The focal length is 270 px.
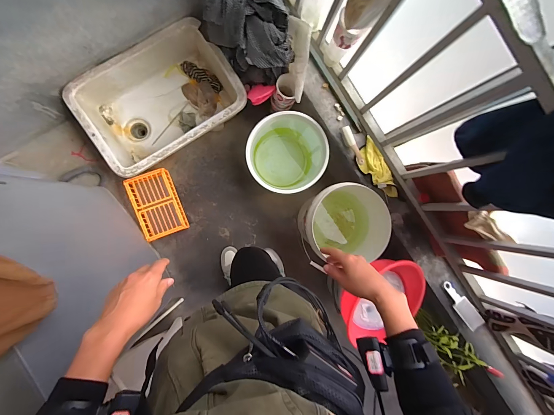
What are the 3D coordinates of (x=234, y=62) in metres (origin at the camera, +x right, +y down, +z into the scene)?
(-0.158, -0.544, 1.034)

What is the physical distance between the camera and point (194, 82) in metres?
1.166

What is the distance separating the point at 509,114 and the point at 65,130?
1.483 metres

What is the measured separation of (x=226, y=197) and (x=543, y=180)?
104.5cm

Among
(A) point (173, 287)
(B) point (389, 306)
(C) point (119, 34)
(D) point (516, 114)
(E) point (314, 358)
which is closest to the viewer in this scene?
(E) point (314, 358)

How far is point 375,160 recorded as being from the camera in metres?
1.027

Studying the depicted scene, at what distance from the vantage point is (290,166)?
1251mm

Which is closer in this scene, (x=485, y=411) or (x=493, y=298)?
(x=493, y=298)

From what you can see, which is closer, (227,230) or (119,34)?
(119,34)

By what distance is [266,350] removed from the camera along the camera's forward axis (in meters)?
0.366

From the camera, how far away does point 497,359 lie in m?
1.139

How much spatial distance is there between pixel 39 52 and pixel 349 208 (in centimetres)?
122.3

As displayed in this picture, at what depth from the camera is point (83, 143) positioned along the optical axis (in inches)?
46.60

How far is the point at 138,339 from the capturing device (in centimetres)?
104.6

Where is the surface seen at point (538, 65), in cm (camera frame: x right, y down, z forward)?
(41.8, -22.8, 43.4)

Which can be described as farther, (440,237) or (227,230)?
(227,230)

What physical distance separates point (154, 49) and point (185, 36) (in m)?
0.128

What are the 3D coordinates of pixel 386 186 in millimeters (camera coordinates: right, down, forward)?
(407, -77, 1013)

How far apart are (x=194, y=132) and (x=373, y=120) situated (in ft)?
2.115

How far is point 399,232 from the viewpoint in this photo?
1.070m

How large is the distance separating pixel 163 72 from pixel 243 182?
56.5 cm

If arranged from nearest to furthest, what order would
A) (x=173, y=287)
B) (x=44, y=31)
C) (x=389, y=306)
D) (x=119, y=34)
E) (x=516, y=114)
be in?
(x=389, y=306) < (x=516, y=114) < (x=44, y=31) < (x=119, y=34) < (x=173, y=287)

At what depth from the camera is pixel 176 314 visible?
1.200 meters
